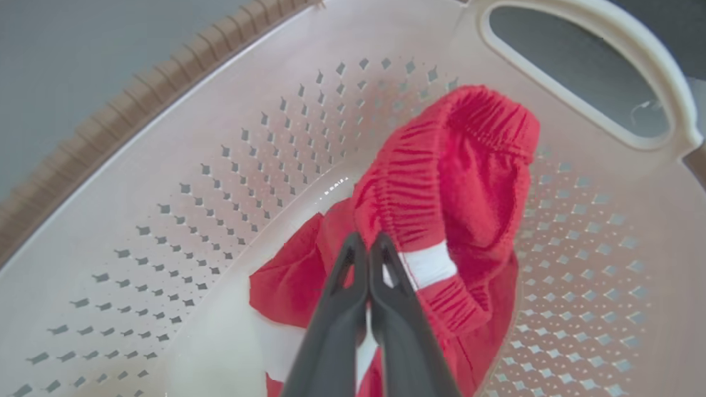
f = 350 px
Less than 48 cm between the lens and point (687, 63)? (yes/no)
Yes
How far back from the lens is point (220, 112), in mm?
Close to 149 mm.
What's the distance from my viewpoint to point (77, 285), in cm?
Close to 14.3 cm.
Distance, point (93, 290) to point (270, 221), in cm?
About 11.4 cm apart.
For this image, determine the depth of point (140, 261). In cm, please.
It's about 16.7 cm away.
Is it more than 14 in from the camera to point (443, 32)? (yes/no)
No
